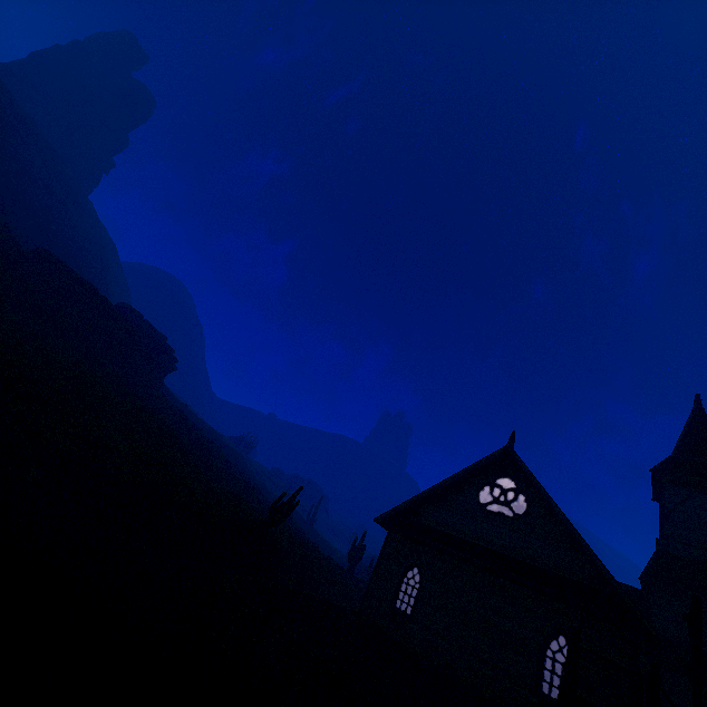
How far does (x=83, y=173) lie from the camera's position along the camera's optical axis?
2317 inches

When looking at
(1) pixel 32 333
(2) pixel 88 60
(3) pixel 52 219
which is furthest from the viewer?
(2) pixel 88 60

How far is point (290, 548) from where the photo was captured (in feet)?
69.7

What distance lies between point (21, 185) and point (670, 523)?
2629 inches

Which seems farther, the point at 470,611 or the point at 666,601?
the point at 666,601

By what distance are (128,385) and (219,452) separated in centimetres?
1274

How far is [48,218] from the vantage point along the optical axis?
45.5 metres

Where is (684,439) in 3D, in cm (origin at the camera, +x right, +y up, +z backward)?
(1887, -495, -2029)

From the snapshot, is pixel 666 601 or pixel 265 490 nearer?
pixel 666 601

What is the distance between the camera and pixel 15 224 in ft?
125

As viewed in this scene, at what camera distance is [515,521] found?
51.2ft

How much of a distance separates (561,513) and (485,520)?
131 inches

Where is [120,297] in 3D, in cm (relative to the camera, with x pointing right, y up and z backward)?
(-4246, 1024, -6534)

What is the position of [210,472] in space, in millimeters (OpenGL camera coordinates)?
(-10653, -8854, -26577)

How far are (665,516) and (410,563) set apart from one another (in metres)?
13.3

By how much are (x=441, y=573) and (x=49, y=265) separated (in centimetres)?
3822

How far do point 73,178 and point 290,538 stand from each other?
6106 cm

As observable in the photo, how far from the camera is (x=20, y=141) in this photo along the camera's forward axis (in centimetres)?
4419

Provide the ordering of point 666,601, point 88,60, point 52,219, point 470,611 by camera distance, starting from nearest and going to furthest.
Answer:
point 470,611 < point 666,601 < point 52,219 < point 88,60

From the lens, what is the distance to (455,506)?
17384 mm

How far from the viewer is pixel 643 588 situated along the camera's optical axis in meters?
17.8

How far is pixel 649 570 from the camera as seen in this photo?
16742 millimetres
